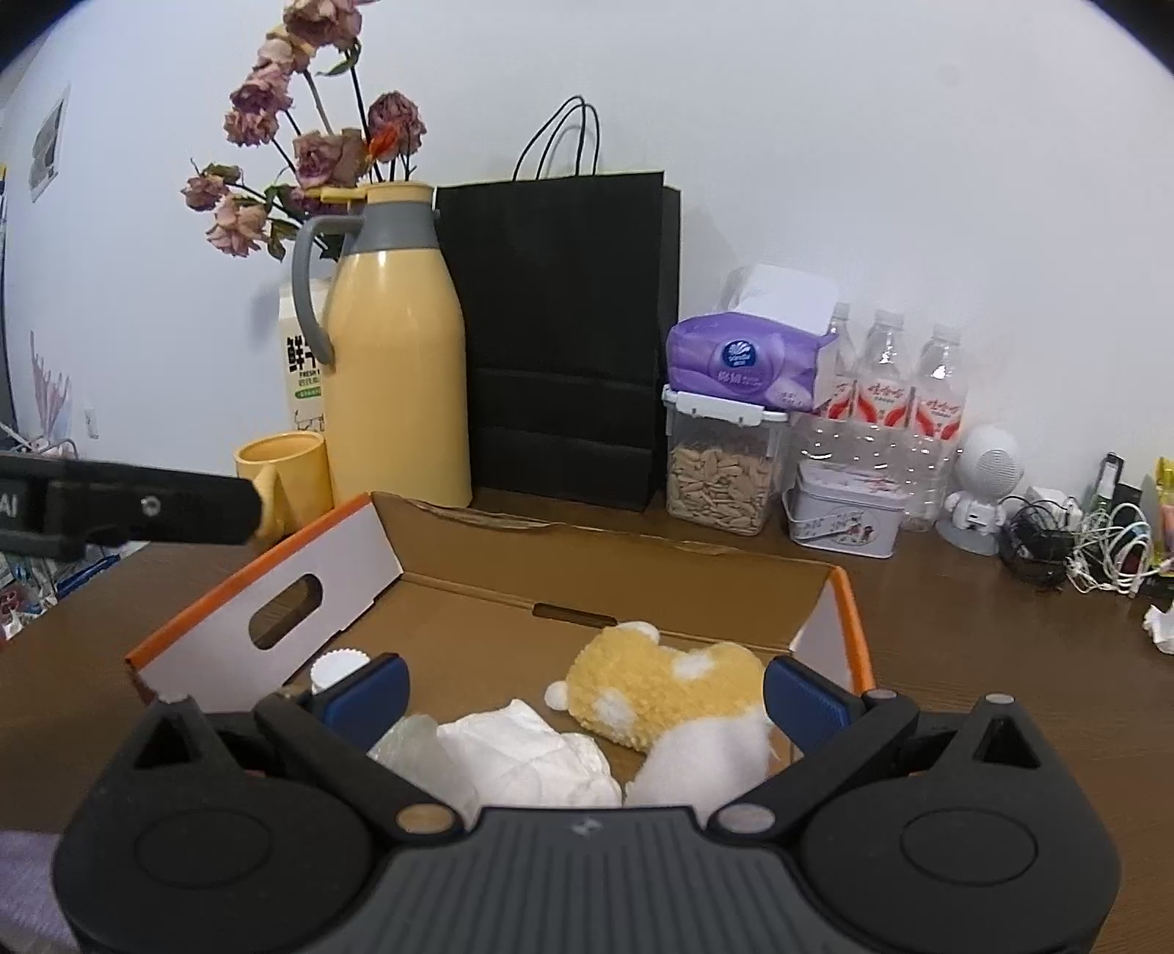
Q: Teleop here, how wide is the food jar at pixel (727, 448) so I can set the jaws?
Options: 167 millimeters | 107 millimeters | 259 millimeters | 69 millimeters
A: 107 millimeters
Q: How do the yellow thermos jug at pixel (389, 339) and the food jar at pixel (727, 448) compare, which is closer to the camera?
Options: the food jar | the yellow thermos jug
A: the yellow thermos jug
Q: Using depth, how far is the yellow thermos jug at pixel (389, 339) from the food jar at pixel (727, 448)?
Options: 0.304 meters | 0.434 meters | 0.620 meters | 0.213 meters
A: 0.304 meters
